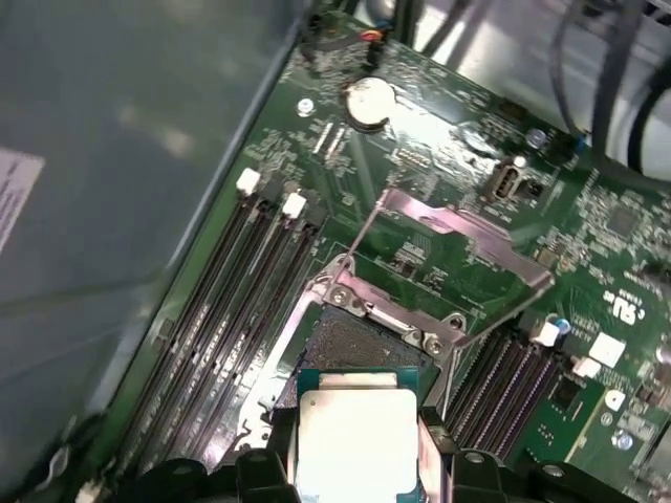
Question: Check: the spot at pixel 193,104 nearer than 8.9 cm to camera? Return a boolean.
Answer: False

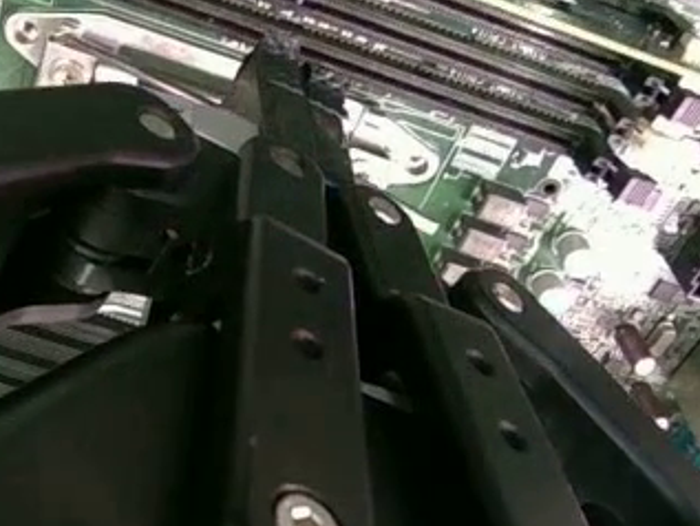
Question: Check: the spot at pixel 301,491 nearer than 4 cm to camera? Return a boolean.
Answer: False

